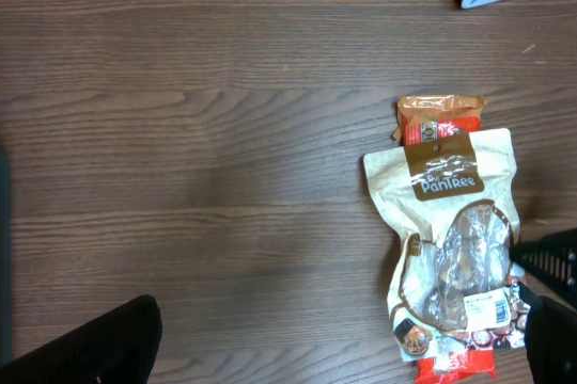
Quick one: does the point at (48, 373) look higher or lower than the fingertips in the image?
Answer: Lower.
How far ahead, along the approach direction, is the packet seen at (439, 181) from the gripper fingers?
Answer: 10.0 in.
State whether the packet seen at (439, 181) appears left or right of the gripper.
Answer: Right.
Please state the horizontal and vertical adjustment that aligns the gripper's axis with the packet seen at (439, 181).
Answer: Right: 4.1 in, down: 2.9 in.
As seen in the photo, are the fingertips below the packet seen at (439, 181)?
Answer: Yes.
